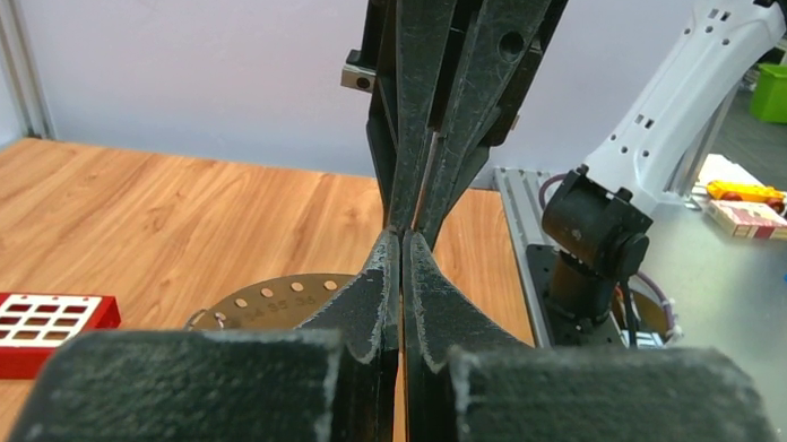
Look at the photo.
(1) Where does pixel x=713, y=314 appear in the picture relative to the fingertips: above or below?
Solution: below
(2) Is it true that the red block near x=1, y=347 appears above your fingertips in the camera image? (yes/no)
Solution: no
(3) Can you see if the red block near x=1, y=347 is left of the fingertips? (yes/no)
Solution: yes
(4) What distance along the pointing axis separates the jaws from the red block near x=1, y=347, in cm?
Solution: 5.1cm
